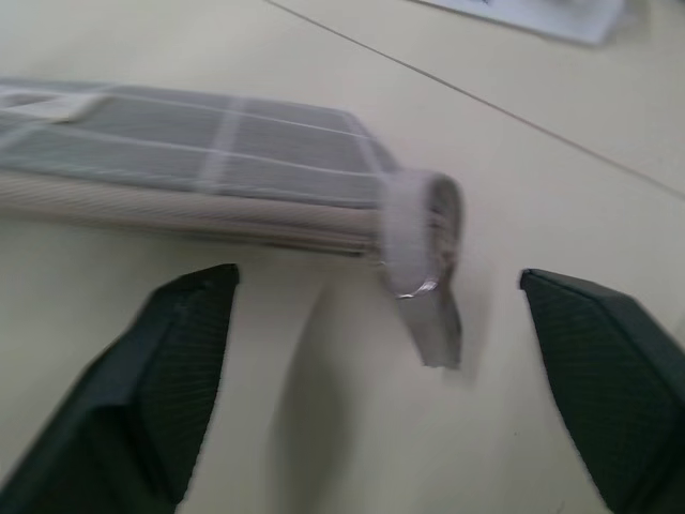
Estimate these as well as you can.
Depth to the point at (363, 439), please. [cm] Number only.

11.3

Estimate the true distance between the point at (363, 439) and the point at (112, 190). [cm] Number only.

8.7

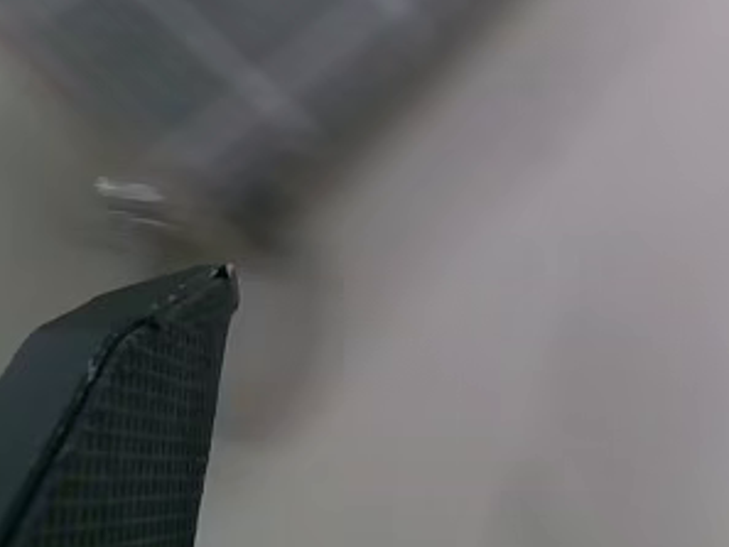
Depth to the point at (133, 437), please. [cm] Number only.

7.7

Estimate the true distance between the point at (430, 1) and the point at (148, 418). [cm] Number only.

15.2

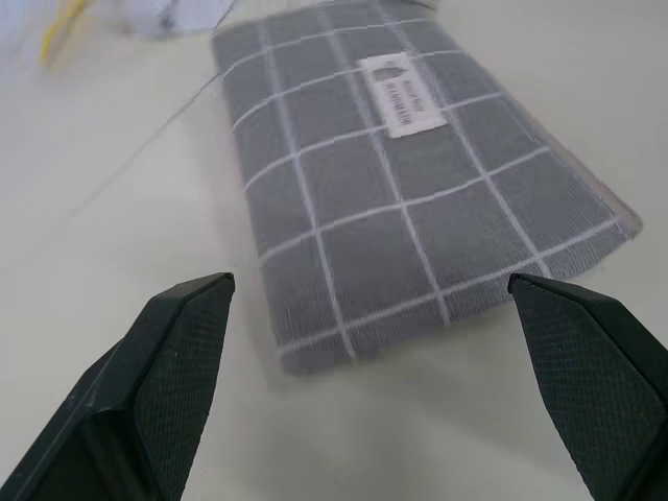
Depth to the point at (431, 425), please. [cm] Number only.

12.0

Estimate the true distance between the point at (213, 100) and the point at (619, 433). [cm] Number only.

26.7

